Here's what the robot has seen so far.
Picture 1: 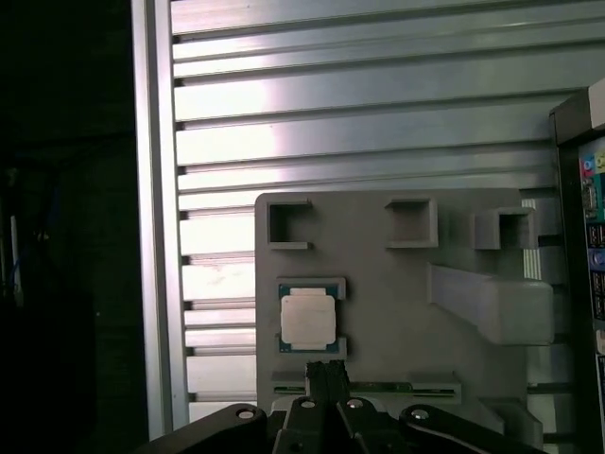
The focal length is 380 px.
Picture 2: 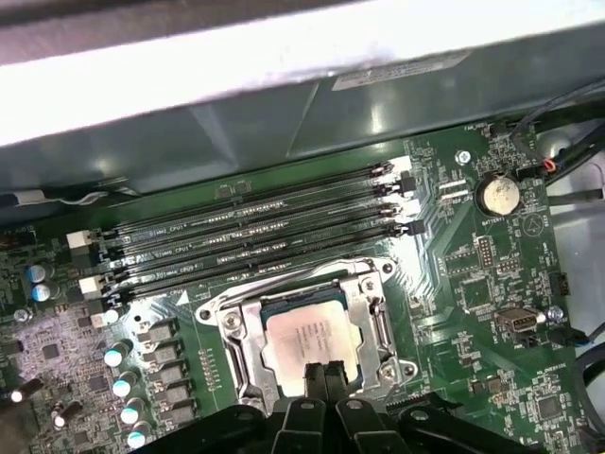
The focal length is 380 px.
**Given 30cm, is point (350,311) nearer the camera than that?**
Yep

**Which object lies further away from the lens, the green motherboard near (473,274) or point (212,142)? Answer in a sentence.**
Of the green motherboard near (473,274) and point (212,142), the one farther from the camera is the green motherboard near (473,274).

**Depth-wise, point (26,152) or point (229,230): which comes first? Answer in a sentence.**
Comparing point (26,152) and point (229,230), the smaller distance from the camera belongs to point (26,152).

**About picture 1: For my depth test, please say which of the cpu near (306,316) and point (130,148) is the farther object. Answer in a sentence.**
Comparing point (130,148) and the cpu near (306,316), the more distant object is point (130,148).

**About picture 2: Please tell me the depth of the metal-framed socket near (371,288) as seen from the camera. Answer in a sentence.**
The distance from the camera to the metal-framed socket near (371,288) is 18.7cm.

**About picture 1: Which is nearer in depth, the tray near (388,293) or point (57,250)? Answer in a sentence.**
Comparing how far the tray near (388,293) and point (57,250) are from the camera, the nearer is the tray near (388,293).

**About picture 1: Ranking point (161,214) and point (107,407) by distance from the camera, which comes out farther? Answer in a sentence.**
Between point (161,214) and point (107,407), the more distant from the lens is point (107,407).

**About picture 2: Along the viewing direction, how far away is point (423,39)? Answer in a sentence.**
Relative to the camera, point (423,39) sits at a depth of 3.8cm.

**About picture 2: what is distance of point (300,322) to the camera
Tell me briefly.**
The camera depth at point (300,322) is 18.1cm.

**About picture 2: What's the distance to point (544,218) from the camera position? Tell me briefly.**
The camera sees point (544,218) at a depth of 20.1cm.

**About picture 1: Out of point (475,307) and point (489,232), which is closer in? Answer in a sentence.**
Of point (475,307) and point (489,232), the lower depth value goes to point (475,307).

